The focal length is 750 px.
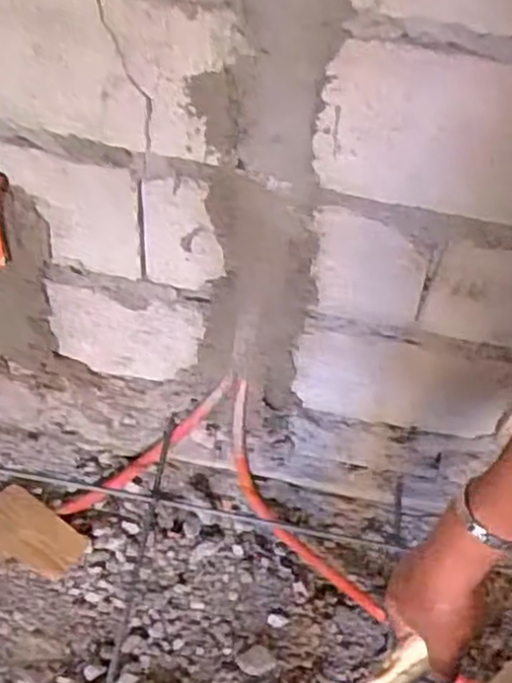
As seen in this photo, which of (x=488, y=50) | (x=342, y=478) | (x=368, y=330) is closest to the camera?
(x=488, y=50)

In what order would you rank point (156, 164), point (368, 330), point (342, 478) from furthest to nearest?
point (342, 478) > point (368, 330) > point (156, 164)

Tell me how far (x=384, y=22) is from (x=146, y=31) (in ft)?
0.871

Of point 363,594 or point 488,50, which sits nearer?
point 488,50

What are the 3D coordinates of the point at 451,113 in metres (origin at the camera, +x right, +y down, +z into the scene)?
(0.222, -0.256, 0.863)

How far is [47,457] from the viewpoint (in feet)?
4.300

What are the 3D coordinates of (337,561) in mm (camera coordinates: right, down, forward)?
(137, 373, 1241)

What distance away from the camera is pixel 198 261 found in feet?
3.610

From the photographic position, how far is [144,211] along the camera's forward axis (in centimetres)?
105.5

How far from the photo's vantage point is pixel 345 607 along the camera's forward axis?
1182 millimetres

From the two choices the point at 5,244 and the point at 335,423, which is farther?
the point at 335,423

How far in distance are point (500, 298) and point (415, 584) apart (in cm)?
65.3

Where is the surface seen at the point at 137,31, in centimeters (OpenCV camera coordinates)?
(-13.1, -34.3, 88.0)

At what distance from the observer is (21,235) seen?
3.739 ft

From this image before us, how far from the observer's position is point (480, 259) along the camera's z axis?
1002 millimetres

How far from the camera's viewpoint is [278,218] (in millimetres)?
1011

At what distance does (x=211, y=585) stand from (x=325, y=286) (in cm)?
51.6

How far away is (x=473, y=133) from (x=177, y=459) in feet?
2.376

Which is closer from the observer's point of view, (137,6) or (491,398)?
(137,6)

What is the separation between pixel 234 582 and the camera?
3.939 feet

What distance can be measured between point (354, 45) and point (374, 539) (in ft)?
2.664

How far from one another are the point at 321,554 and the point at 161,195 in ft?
2.096

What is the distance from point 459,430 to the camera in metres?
1.264
